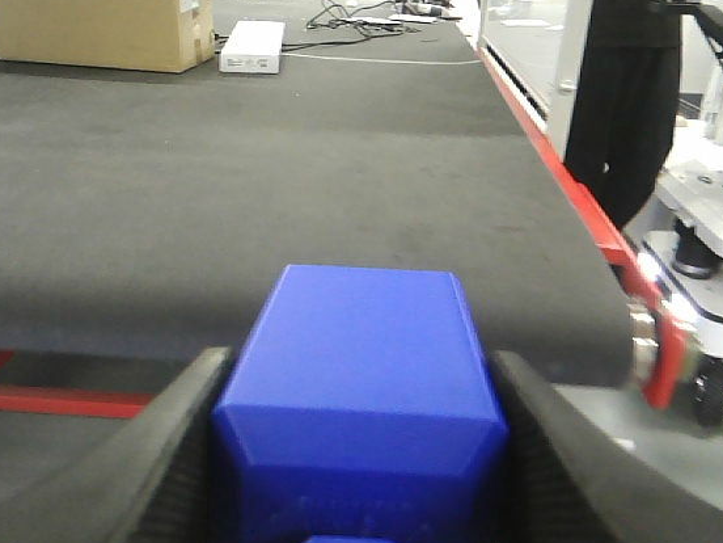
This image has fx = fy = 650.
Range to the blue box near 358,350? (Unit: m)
About 0.11 metres.
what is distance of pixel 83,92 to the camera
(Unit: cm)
About 131 centimetres from the camera.
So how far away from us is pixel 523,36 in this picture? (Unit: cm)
That's 152 centimetres.
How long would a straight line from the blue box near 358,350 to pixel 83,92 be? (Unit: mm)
1384 millimetres
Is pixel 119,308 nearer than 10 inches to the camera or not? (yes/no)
No
